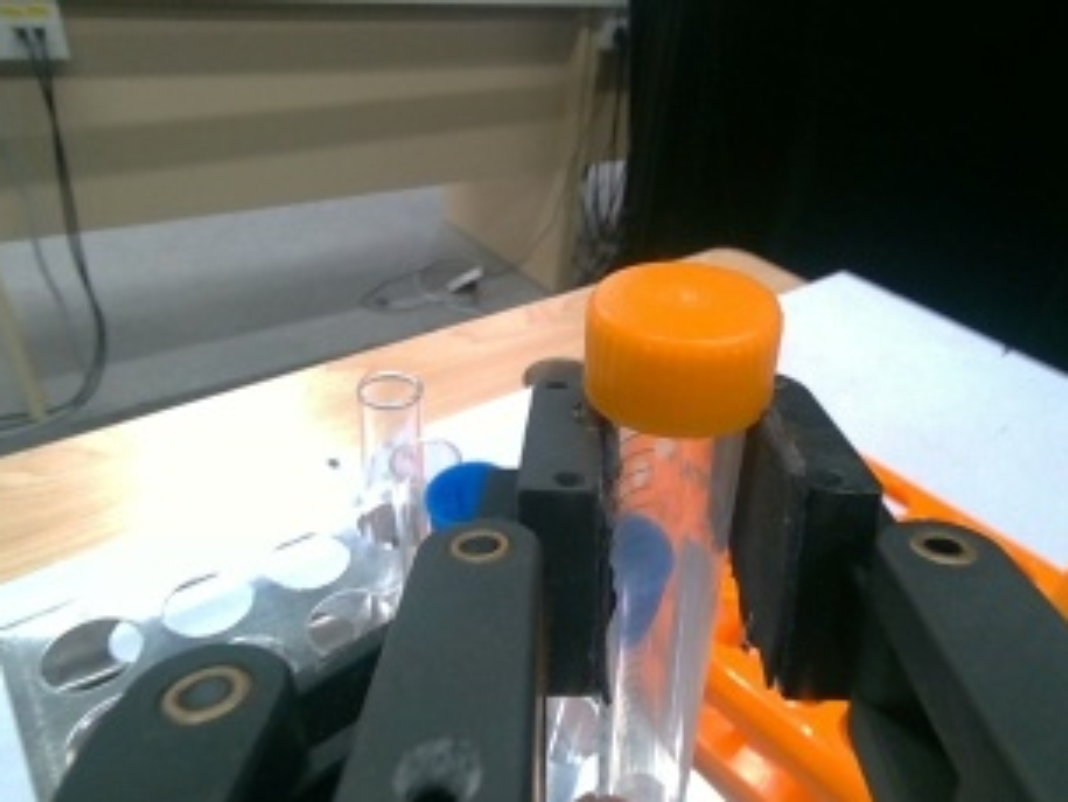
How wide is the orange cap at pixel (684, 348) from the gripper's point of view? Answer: 0.021 m.
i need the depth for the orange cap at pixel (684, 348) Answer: 0.077 m.
